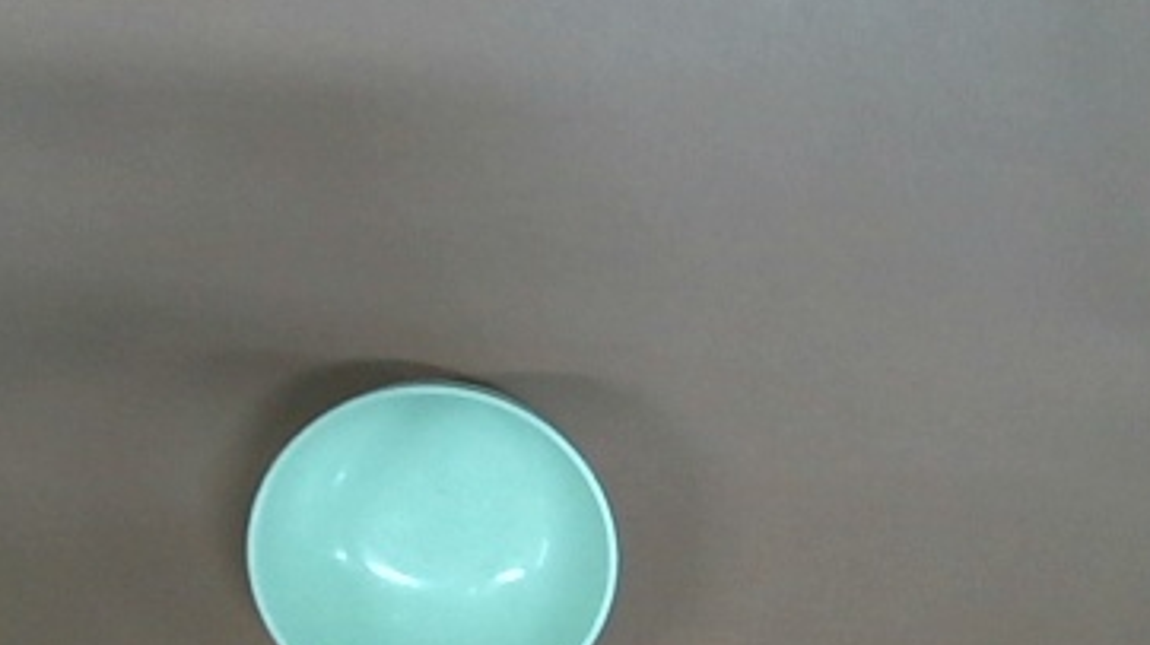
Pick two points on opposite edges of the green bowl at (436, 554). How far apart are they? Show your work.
Physical size ≈ 13.5 cm
Opposite edges: (272, 635), (593, 474)
Size in the image = sqrt((593 - 272)^2 + (635 - 474)^2) = 359 px
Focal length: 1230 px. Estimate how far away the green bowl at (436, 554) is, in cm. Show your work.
Distance = focal length * physical size / size in the image = 1230 * 13.5 / 359 = 46.3 cm
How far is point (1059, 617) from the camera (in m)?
0.504
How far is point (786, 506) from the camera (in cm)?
49.7
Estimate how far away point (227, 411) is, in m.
0.496
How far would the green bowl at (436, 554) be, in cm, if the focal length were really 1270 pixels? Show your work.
Distance = focal length * physical size / size in the image = 1270 * 13.5 / 359 = 47.8 cm
